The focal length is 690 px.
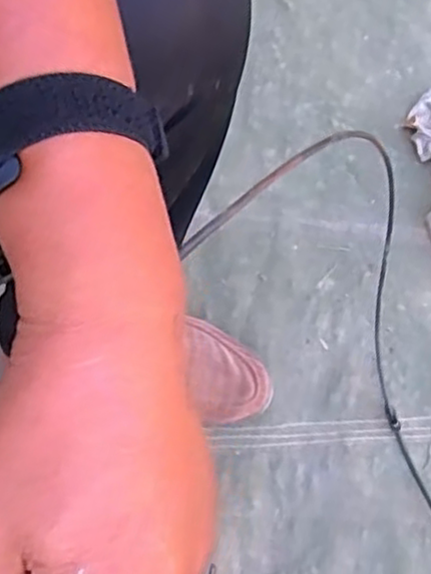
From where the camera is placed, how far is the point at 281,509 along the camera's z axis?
0.655 metres

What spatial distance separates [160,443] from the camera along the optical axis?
0.718ft

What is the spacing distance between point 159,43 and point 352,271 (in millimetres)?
458

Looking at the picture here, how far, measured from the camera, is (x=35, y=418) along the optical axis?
0.211 m

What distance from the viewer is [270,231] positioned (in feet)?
2.491

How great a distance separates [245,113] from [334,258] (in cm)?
21.0

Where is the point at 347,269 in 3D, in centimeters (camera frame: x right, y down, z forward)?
(14.4, -1.9, 74.0)

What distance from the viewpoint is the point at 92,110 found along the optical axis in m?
0.233

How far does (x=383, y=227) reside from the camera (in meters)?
0.747

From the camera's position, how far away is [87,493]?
205mm

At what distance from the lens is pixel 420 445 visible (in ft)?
2.185

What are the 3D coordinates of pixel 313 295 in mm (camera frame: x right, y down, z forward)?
(105, 8, 727)

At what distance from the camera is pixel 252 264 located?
2.417 feet

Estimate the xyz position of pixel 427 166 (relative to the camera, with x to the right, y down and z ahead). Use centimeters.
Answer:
(24.4, -13.8, 77.2)

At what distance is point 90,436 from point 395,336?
549mm
